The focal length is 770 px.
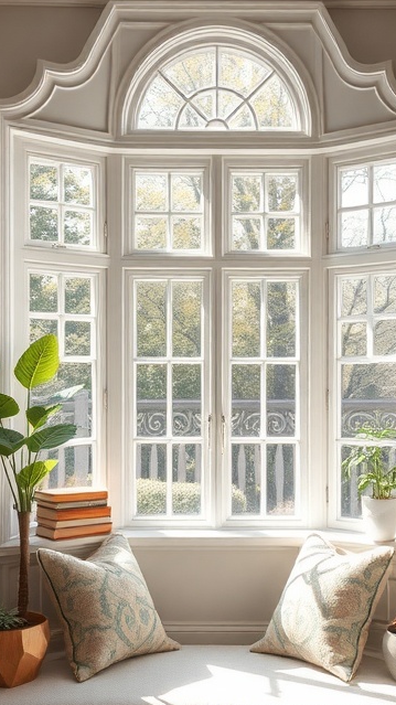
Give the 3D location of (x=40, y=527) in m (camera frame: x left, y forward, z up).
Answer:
(0.71, 3.48, -0.79)

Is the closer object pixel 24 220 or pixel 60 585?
pixel 60 585

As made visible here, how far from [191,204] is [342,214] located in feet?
2.40

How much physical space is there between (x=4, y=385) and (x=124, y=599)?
3.60 ft

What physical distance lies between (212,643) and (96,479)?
0.94m

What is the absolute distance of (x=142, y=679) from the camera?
296 cm

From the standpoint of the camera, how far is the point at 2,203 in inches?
139

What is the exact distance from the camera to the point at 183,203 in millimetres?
3820

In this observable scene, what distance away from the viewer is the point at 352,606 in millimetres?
3035

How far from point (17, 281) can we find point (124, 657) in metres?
1.72

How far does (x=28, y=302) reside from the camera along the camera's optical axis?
3.64 m

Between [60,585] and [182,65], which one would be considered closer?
[60,585]

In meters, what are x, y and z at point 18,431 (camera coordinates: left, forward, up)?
(0.78, 3.36, -0.35)

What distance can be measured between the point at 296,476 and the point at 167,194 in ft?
4.92

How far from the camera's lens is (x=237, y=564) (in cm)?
356

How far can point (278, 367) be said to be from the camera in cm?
374

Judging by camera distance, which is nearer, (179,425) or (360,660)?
(360,660)

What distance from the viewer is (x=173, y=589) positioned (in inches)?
141

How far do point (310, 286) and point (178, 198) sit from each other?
2.54 feet

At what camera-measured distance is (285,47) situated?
12.1ft

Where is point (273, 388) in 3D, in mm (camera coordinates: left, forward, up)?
(-363, 3736, -178)
